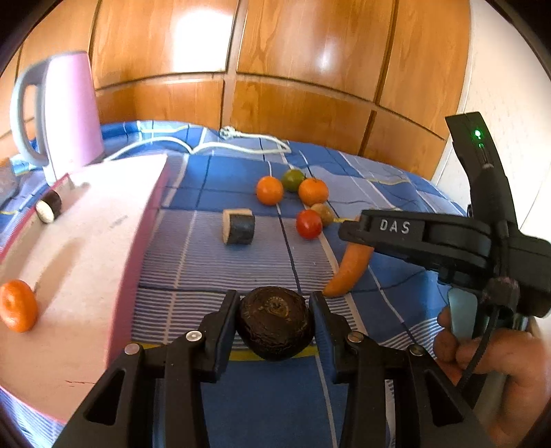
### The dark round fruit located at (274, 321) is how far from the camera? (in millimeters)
~94 mm.

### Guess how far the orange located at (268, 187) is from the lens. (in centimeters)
~24.3 cm.

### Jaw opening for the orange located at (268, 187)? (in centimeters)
~3.3 cm.

